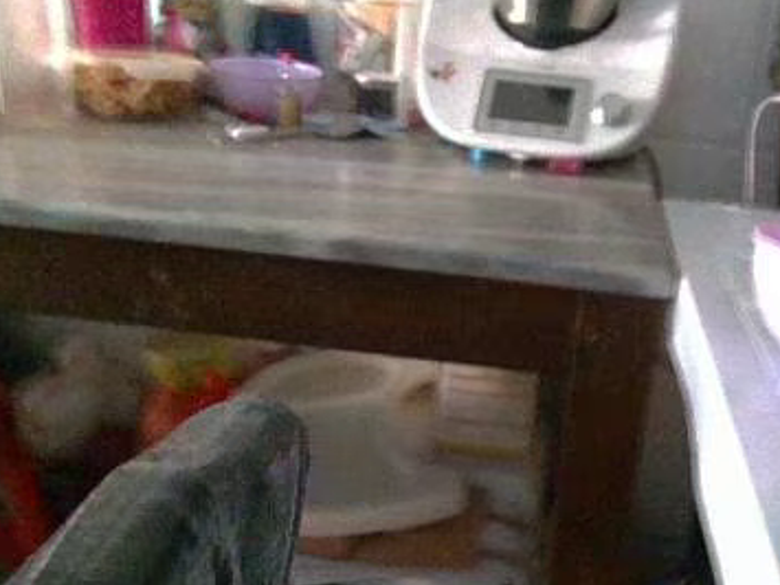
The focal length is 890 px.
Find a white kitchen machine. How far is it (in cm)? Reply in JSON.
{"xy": [550, 23], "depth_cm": 98.2}
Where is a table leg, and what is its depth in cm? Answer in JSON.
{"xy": [618, 335], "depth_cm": 64.9}
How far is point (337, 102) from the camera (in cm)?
116.4
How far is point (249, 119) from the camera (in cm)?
107.1
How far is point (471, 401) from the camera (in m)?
1.238
